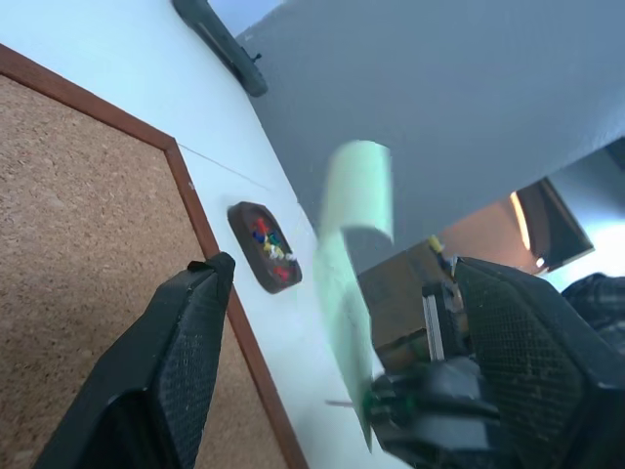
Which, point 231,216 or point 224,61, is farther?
point 224,61

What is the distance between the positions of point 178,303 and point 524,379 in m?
0.066

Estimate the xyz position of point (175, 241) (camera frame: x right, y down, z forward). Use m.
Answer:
(-0.082, 0.002, 0.225)

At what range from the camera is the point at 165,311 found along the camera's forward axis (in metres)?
0.070

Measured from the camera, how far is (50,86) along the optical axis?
0.621ft

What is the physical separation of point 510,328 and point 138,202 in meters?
0.195

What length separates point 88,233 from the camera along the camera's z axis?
16.4cm

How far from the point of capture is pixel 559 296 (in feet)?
0.236

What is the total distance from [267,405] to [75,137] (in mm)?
177

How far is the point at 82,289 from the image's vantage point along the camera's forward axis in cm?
14.6

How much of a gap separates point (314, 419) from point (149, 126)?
24.4cm

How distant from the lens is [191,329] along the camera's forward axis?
0.235 feet

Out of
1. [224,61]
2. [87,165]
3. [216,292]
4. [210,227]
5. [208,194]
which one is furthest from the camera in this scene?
[224,61]

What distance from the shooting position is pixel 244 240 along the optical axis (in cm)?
33.5

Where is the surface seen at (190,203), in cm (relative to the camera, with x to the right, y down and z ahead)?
(-8.5, -2.3, 26.4)

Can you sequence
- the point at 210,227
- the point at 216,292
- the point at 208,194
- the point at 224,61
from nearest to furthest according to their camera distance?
the point at 216,292 < the point at 210,227 < the point at 208,194 < the point at 224,61

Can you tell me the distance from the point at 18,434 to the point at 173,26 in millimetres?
503

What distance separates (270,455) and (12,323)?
0.462 feet

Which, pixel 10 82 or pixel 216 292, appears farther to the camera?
pixel 10 82

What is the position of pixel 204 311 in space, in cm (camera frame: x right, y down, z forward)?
(-2.3, 1.6, 8.1)

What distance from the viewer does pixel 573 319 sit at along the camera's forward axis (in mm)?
66

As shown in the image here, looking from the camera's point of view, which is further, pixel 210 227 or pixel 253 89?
pixel 253 89

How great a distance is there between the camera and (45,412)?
11.2 cm
